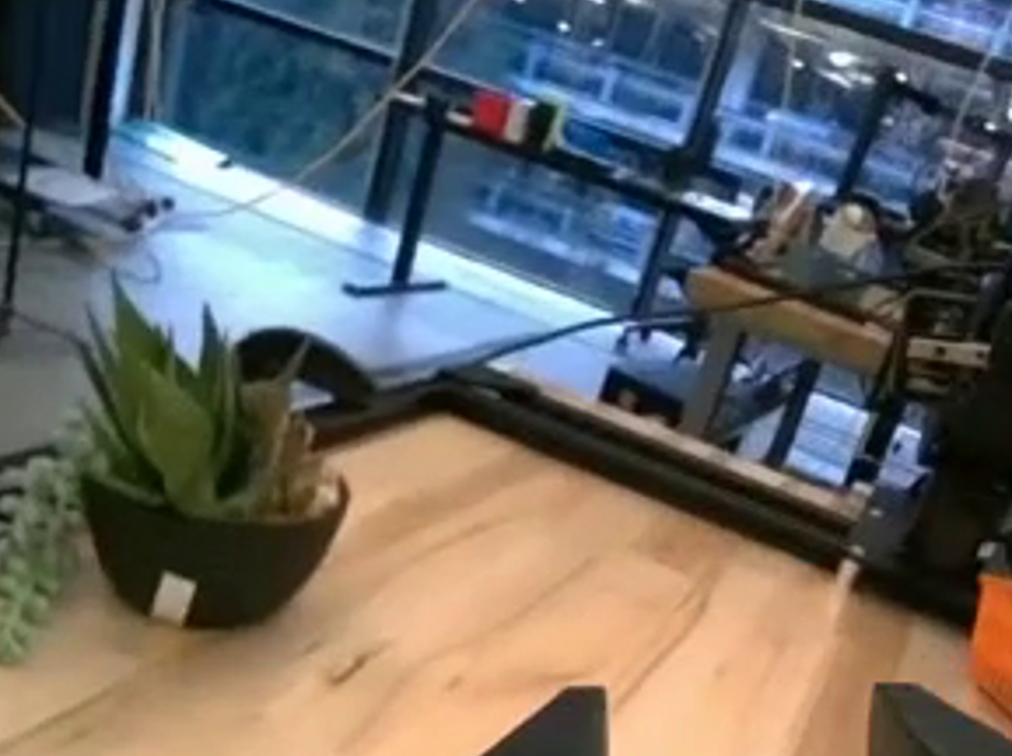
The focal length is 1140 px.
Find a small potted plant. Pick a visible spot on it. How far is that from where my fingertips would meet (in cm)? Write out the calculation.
Where the fingertips would meet: pixel (753, 739), depth ~ 11.0 cm
Small potted plant: pixel (208, 488), depth ~ 41.3 cm
Forward = object depth - fingertip depth = 41.3 - 11.0 = 30.3 cm
Right of the fingertips ~ -17.0 cm
Down from the fingertips ~ -3.8 cm
Distance = sqrt(forward**2 + right**2 + down**2) = sqrt(30.3**2 + (-17.0)**2 + (-3.8)**2) = 35.0 cm
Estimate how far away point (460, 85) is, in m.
4.10
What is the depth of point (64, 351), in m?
3.08
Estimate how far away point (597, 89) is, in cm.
395.6
